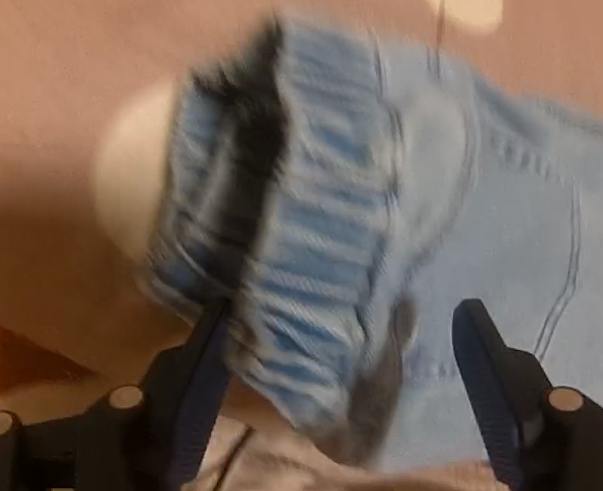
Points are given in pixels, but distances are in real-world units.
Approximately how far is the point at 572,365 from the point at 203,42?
22.6 centimetres

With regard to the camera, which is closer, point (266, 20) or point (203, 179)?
point (203, 179)

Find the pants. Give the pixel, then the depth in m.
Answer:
[501, 242], 0.179 m

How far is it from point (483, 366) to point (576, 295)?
147 mm

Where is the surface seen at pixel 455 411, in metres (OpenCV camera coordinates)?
(0.056, 0.064, 0.161)

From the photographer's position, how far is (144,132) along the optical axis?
15.1cm

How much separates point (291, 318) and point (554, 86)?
224 millimetres

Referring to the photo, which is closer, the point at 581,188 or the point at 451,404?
the point at 451,404

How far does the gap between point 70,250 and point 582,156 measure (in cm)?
23.7

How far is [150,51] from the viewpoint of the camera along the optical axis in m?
0.154

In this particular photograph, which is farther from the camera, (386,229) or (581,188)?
(581,188)

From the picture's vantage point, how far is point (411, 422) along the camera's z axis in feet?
0.498

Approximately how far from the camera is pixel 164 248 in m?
0.145

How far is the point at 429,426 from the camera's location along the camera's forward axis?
0.509 feet

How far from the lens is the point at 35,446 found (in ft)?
0.236

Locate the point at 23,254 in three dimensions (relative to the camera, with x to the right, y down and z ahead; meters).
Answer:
(-0.090, 0.006, 0.132)

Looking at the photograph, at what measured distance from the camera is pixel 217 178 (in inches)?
5.69

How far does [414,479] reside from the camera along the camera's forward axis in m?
0.285
